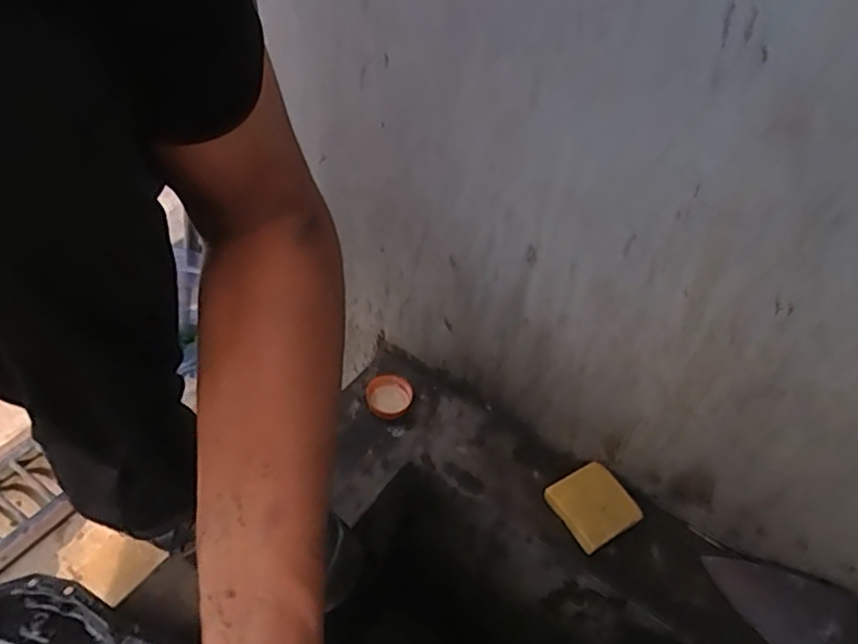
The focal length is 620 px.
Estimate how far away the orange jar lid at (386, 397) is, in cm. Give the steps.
Edges: (364, 396), (414, 396)
Real span: about 5.9 cm
Apparent span = 414 - 364 = 50 px
Depth = focal length * real span / apparent span = 620 * 5.9 / 50 = 73.2 cm
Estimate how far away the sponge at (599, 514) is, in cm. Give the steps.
Edges: (569, 474), (617, 536)
Real span: about 8.3 cm
Apparent span = sqrt((617 - 569)^2 + (536 - 474)^2) = 78 px
Depth = focal length * real span / apparent span = 620 * 8.3 / 78 = 66.0 cm
